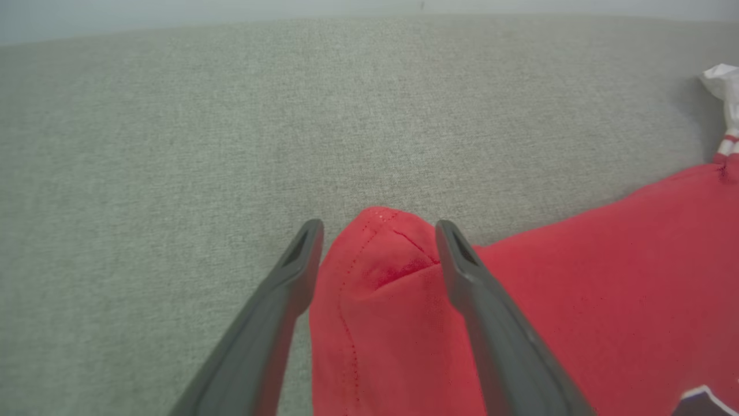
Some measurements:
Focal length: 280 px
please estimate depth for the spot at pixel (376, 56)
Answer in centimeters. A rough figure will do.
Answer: 18 centimeters
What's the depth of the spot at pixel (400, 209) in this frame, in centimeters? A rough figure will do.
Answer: 13 centimeters
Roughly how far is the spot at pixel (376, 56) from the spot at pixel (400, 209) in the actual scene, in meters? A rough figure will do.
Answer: 0.11 meters
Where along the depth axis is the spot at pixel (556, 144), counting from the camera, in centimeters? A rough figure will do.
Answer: 16 centimeters
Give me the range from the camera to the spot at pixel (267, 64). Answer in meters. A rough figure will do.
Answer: 0.17 meters
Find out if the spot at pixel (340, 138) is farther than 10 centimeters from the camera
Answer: yes
